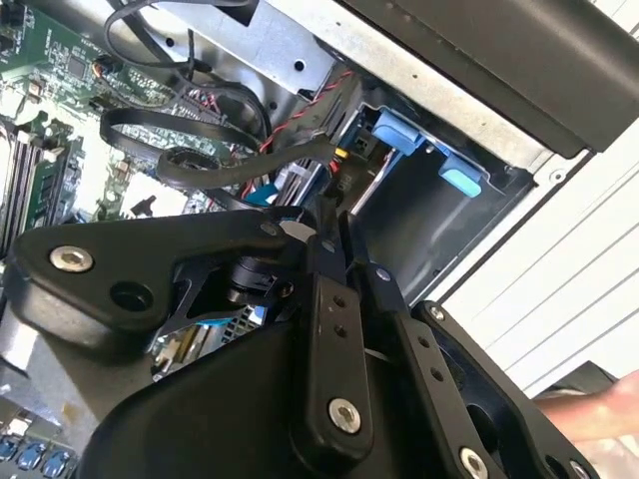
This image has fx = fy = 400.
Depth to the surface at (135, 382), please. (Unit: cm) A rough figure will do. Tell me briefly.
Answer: Approximately 7 centimeters.
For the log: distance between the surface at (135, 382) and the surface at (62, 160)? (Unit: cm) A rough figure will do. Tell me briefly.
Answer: Roughly 31 centimeters.
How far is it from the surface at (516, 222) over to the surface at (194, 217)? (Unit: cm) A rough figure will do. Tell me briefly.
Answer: Approximately 12 centimeters.
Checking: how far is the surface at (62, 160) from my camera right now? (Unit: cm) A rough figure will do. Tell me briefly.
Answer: 31 centimeters or so.
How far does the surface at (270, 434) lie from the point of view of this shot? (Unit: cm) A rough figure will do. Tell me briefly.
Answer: Looks like 6 centimeters.
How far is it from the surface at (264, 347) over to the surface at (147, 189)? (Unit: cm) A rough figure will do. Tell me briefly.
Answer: About 27 centimeters, straight-line.
